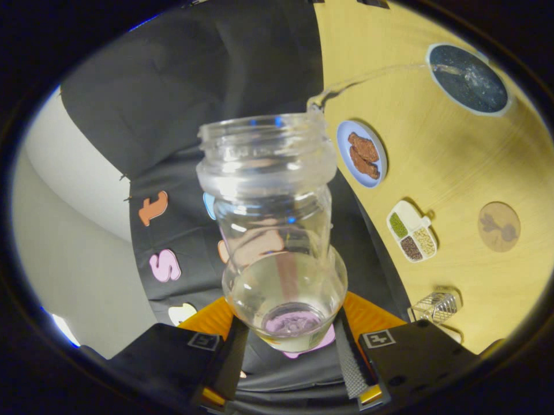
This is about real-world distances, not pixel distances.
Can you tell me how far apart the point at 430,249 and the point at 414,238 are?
2.00 inches

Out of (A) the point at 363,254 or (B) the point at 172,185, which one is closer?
(A) the point at 363,254

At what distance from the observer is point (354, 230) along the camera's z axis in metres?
0.687

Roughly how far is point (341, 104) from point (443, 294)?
0.583 metres

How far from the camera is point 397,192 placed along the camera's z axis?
0.366m

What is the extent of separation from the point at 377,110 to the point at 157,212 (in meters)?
1.255

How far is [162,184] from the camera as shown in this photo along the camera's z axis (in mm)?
1120

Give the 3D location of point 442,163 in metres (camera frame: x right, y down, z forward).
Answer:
(0.257, -0.084, 0.206)

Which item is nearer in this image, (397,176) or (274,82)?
(397,176)

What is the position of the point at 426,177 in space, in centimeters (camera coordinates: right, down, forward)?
(26.3, -6.6, 25.6)

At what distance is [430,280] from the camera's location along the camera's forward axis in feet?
1.029

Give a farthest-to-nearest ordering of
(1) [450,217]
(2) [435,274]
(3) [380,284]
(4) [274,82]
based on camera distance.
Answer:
(4) [274,82], (3) [380,284], (2) [435,274], (1) [450,217]

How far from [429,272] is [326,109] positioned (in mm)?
597

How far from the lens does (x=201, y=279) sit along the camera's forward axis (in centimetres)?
78.3

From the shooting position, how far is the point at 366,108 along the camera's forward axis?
0.328 metres

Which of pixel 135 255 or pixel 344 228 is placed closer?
pixel 344 228

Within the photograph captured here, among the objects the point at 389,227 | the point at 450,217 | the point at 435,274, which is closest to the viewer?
the point at 450,217

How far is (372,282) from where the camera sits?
609 millimetres

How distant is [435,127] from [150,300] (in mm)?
1467

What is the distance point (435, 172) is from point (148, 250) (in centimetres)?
135.8

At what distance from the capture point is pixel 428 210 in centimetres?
28.0

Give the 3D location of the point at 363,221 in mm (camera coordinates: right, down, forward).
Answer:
(338, 62, 689)

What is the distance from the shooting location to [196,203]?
96.2cm
